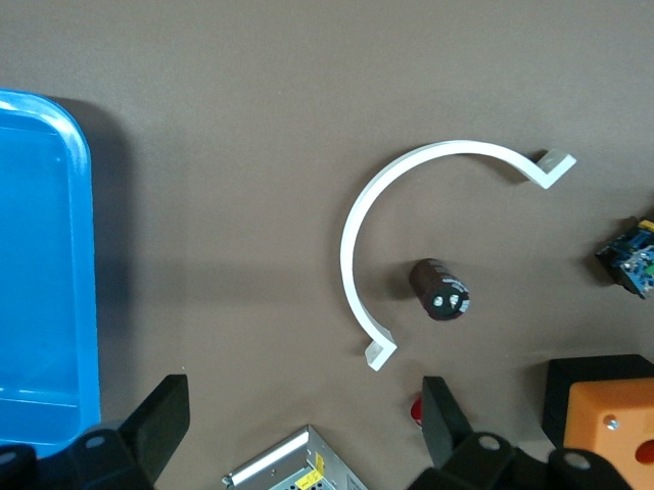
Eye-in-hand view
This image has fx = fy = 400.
- Which should a helper touch first if told to work through the objects from right to left in this photo, the white curved clip or the capacitor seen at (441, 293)?
A. the white curved clip
B. the capacitor
- A.
- To keep a tool well away from the capacitor, on which side of the white curved clip should it wait, right or left in the image?
A. left
B. right
- B.
- Which way should the camera pan to push the blue tray seen at (48, 342) further from the centre of the view, left or right?
A. right
B. left
- A.
